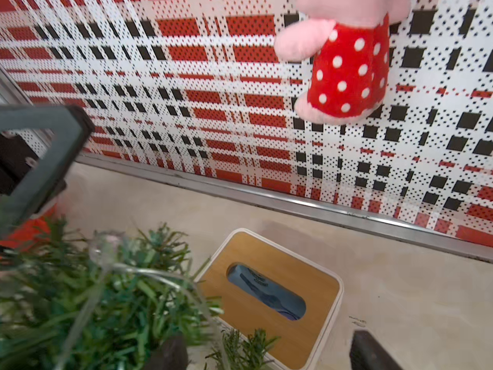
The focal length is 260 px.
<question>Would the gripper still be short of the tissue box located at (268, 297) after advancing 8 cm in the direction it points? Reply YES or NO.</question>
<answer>YES.</answer>
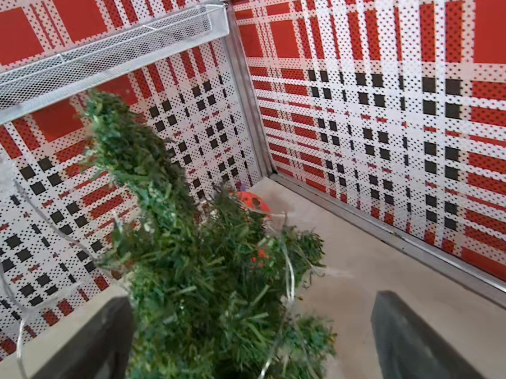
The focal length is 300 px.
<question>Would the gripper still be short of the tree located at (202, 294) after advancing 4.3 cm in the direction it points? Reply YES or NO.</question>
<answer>YES.</answer>
